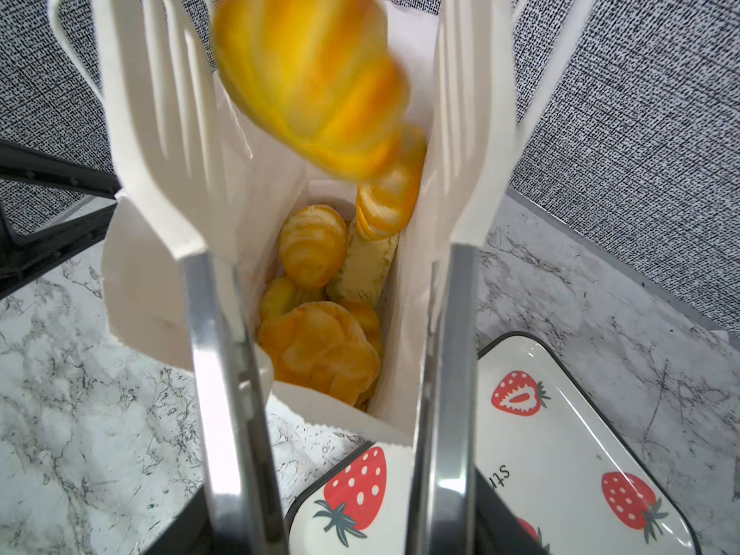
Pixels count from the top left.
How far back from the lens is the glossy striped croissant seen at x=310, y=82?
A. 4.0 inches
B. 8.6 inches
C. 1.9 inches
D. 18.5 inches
A

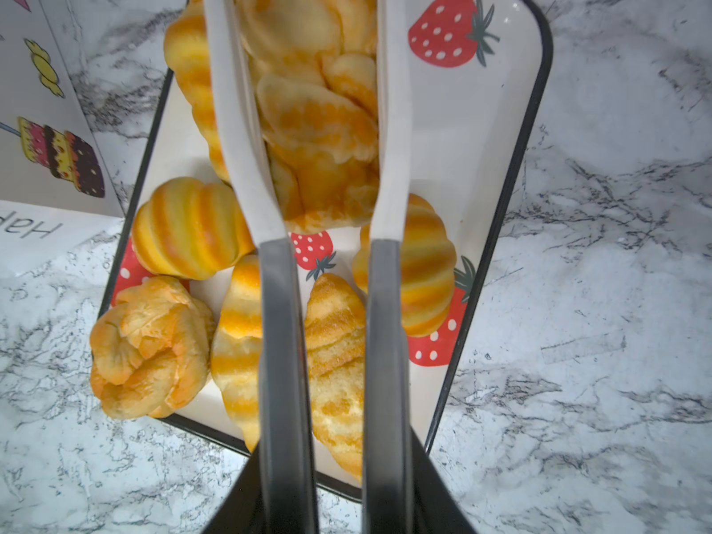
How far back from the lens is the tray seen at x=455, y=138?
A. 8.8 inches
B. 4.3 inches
A

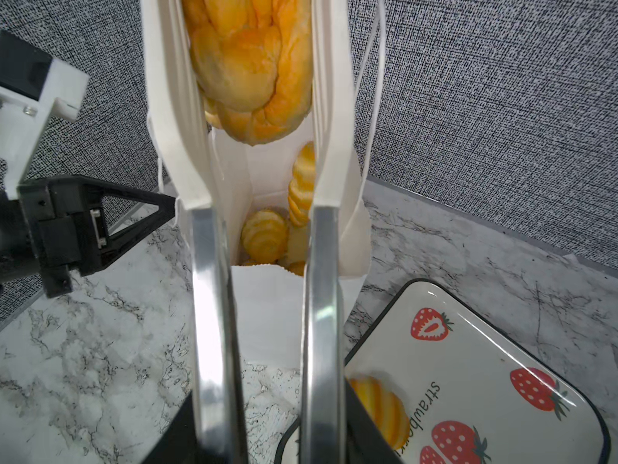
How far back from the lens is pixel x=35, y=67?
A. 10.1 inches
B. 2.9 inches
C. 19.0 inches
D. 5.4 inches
D

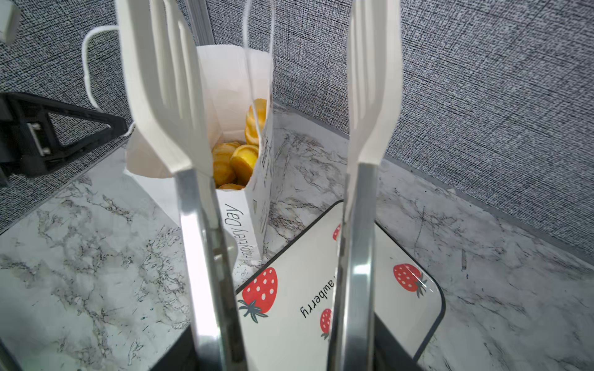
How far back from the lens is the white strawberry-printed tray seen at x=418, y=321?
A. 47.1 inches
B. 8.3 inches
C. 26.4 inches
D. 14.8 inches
D

